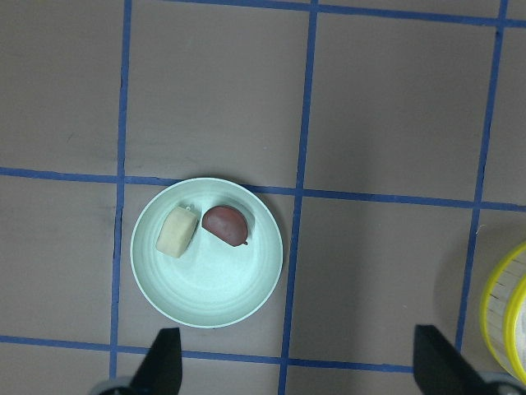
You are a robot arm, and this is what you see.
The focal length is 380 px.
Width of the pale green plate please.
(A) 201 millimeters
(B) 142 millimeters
A
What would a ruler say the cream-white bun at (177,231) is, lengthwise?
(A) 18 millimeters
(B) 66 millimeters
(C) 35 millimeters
B
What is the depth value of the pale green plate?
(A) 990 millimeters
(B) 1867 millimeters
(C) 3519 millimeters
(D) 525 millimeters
D
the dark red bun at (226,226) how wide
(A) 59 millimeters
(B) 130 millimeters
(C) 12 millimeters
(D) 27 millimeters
A
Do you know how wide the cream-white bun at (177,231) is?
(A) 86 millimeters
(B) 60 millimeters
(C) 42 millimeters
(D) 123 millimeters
C
